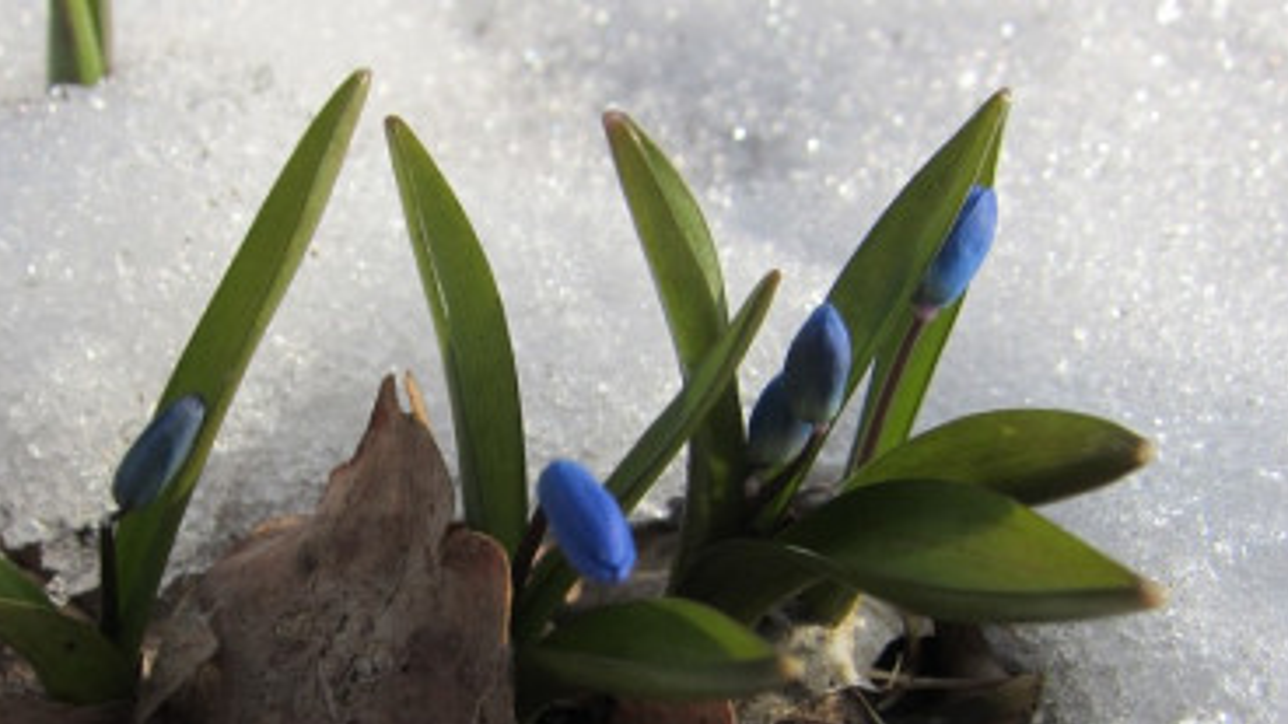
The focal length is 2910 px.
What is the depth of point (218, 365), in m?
0.33
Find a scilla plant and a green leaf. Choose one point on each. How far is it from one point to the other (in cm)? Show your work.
Scilla plant: pixel (761, 466), depth ≈ 33.0 cm
Green leaf: pixel (232, 337), depth ≈ 33.1 cm
Difference in the image plane ≈ 6.2 cm
Depth difference = 33.1 - 33.0 = 0.1 cm
Total distance = √(difference in the image plane² + depth difference²) = √(6.2² + 0.1²) = 6.2 cm
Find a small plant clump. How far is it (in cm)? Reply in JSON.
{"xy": [512, 592], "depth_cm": 33.9}
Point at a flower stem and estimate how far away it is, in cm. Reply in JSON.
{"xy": [887, 393], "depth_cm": 34.0}
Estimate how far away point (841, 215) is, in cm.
43.7
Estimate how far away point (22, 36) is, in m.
0.46
